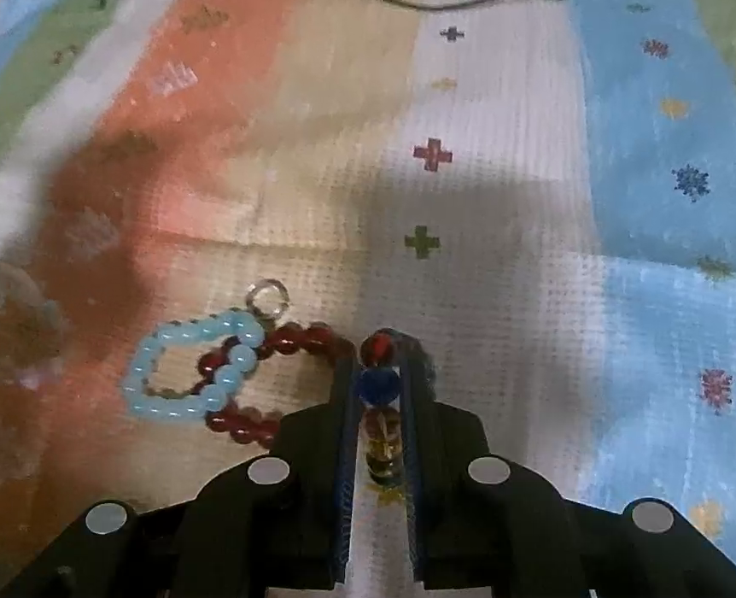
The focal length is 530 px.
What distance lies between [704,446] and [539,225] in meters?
0.13

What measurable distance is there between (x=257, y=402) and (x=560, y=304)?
138 millimetres

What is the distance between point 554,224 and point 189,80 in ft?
0.83

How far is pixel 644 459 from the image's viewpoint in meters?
0.19

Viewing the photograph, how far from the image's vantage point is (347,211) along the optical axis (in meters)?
0.26

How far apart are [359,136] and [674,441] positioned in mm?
219

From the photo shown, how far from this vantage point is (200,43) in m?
0.34

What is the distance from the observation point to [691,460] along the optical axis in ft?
0.60

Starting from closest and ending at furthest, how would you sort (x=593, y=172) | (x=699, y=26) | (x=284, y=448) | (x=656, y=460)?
(x=284, y=448) < (x=656, y=460) < (x=593, y=172) < (x=699, y=26)

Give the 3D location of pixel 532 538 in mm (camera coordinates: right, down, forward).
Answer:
(22, 33, 64)

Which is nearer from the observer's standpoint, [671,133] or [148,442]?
[148,442]

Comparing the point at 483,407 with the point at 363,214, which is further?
the point at 363,214

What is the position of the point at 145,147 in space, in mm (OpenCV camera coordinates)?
(-139, -91, 296)

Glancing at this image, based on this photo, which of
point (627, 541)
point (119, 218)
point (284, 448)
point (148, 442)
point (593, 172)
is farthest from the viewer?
point (119, 218)

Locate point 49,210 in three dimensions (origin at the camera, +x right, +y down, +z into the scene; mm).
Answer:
(-199, -50, 281)

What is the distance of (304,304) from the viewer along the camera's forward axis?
9.45 inches

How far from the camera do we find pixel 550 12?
31.2 cm

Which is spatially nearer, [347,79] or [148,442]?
[148,442]

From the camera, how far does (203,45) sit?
0.34 meters

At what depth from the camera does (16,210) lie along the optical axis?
0.28 m

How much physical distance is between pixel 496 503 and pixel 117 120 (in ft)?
1.11

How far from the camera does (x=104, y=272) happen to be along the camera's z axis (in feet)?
0.85

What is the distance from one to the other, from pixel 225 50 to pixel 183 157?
10.0cm
